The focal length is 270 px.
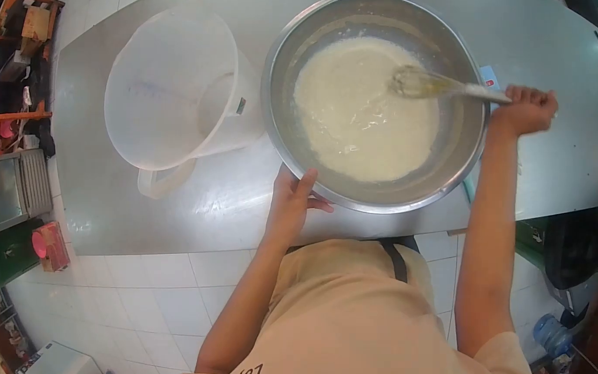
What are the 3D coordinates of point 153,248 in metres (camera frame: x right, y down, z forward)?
(-0.377, 0.150, 0.605)

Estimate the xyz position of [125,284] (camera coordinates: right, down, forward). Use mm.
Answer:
(-1249, 647, 1514)

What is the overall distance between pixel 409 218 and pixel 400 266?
0.820 feet

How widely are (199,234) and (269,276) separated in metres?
0.28

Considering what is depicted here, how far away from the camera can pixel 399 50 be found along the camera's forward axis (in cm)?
46.8

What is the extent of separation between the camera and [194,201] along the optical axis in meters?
0.56

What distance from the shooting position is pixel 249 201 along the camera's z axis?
1.813ft

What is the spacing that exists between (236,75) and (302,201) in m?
0.20

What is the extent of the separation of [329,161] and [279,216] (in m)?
0.18

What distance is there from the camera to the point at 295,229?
37.3cm

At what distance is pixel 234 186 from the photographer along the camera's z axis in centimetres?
54.9

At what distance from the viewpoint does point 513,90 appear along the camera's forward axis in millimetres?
291

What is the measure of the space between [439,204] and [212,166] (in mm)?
566

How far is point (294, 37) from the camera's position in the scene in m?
0.39

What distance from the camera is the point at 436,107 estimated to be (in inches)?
18.75

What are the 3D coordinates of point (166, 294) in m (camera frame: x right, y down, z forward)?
(-0.880, 0.676, 1.497)

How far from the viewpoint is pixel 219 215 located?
56.0 centimetres
